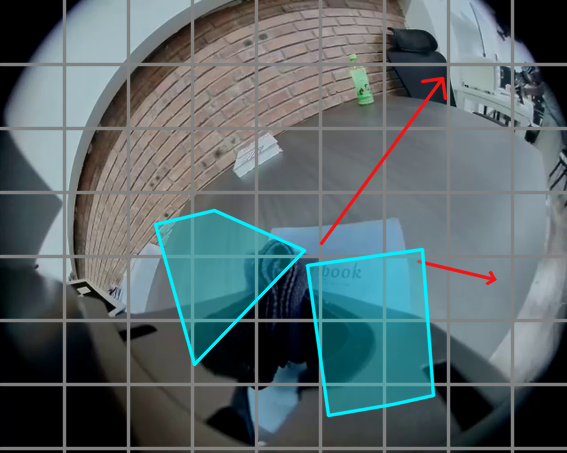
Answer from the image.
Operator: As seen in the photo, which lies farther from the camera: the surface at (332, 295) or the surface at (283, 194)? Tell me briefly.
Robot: My answer is the surface at (283, 194).
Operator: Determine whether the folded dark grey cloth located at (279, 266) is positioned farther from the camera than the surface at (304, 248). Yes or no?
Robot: No.
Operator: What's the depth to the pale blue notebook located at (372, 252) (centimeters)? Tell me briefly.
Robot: 10.5 cm from the camera.
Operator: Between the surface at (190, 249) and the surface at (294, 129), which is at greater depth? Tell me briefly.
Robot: That's the surface at (294, 129).
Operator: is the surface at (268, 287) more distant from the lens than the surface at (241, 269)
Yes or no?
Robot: No.
